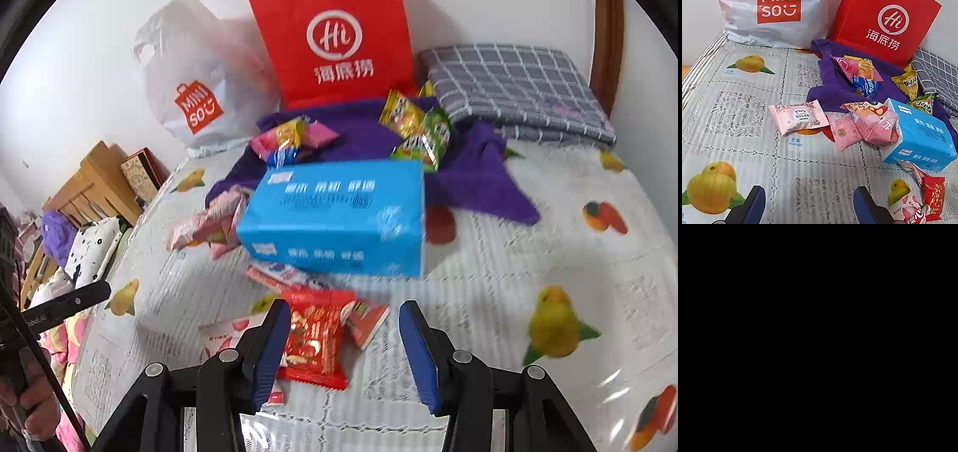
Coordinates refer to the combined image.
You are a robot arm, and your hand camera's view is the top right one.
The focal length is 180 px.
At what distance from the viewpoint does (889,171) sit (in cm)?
24.7

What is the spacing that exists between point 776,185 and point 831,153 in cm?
8.7

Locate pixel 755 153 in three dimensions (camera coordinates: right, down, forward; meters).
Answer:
(-0.076, 0.047, 0.198)

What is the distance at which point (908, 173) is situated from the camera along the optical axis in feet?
0.841

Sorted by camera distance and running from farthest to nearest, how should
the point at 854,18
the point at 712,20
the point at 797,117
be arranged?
the point at 712,20
the point at 854,18
the point at 797,117

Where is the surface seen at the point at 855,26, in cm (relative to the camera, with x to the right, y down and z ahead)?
(8.8, -21.1, 40.3)

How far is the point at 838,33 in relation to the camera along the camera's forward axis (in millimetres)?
422

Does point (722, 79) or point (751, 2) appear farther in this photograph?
point (751, 2)

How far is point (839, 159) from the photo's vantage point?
9.21 inches

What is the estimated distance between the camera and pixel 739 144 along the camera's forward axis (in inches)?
7.87

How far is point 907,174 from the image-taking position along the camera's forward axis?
25.5 cm

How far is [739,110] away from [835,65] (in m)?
0.193

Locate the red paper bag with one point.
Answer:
(883, 14)

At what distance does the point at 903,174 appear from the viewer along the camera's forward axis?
0.252 metres

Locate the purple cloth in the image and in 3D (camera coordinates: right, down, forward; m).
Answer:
(830, 85), at (0.016, -0.042, 0.281)

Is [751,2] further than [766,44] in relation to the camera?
No

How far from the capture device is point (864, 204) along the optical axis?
0.088 m

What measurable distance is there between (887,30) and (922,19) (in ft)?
0.352

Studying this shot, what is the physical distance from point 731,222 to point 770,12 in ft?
1.218
